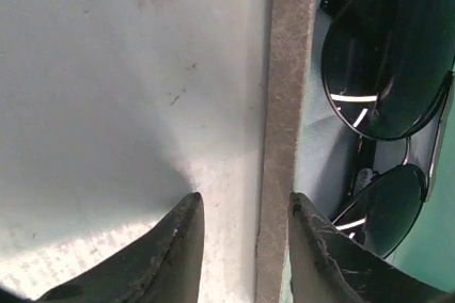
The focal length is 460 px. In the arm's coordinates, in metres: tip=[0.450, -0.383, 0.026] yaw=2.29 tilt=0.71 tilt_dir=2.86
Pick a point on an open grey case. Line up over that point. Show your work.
Open grey case: at (279, 101)
Where the gripper would land: (230, 189)
Error right in the image ~ 0.014 m
Error up in the image ~ 0.031 m
Image right, in the arm's axes = (cos(yaw), sin(yaw)) = (cos(2.29), sin(2.29)) = (-0.659, 0.752)
Image up, in the arm's axes = (-sin(yaw), cos(yaw)) = (-0.752, -0.659)
Move = error right * image right + error up * image up = 0.014 * (-0.659, 0.752) + 0.031 * (-0.752, -0.659) = (-0.033, -0.010) m
Goal = tip + move = (0.450, -0.383) + (-0.033, -0.010) = (0.417, -0.393) m
Length of the move = sqrt((-0.033)**2 + (-0.010)**2) = 0.034 m
Lined up before the move (within 0.02 m)? 0.034 >= 0.02, so no
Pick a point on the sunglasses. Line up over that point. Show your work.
Sunglasses: at (392, 92)
Where the gripper would land: (230, 189)
Error right in the image ~ 0.049 m
Error up in the image ~ 0.030 m
Image right, in the arm's axes = (cos(yaw), sin(yaw)) = (cos(2.29), sin(2.29)) = (-0.659, 0.752)
Image up, in the arm's axes = (-sin(yaw), cos(yaw)) = (-0.752, -0.659)
Move = error right * image right + error up * image up = 0.049 * (-0.659, 0.752) + 0.030 * (-0.752, -0.659) = (-0.055, 0.017) m
Goal = tip + move = (0.450, -0.383) + (-0.055, 0.017) = (0.395, -0.366) m
Length of the move = sqrt((-0.055)**2 + 0.017**2) = 0.058 m
Lined up before the move (within 0.02 m)? 0.058 >= 0.02, so no
